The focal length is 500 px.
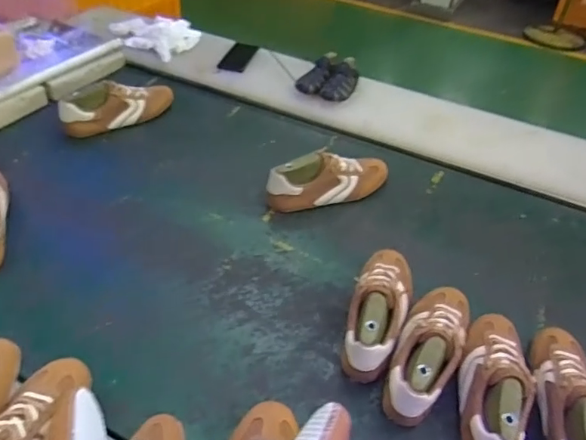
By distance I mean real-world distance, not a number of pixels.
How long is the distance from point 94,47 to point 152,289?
89.2 centimetres

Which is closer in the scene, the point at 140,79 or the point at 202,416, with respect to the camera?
the point at 202,416

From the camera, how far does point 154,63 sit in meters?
1.43

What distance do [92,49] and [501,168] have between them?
113.1cm

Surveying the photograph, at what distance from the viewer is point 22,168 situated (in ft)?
3.42

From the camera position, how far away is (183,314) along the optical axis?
792mm

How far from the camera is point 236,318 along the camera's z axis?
799 millimetres

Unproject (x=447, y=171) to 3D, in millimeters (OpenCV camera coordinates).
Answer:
(368, -116, 1195)

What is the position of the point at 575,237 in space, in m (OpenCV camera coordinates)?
(0.606, 0.038, 1.079)

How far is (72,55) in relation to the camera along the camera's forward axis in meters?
1.34

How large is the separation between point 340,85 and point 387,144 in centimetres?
20.1

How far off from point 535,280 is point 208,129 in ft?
2.67

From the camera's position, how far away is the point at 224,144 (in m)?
1.22

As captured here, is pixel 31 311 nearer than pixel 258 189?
Yes

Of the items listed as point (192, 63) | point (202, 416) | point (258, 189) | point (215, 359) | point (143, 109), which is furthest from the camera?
point (192, 63)

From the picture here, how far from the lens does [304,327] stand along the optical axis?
80.3cm

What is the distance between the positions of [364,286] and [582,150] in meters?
0.77

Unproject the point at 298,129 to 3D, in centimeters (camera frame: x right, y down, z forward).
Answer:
(1.4, -22.6, 125.7)

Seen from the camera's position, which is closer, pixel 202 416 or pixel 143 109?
pixel 202 416

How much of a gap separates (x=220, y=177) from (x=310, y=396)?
57.3 centimetres

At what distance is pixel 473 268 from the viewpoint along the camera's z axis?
0.98m

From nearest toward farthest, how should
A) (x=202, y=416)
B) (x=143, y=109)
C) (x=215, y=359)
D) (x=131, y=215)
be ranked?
(x=202, y=416), (x=215, y=359), (x=131, y=215), (x=143, y=109)

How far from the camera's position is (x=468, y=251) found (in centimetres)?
98.6
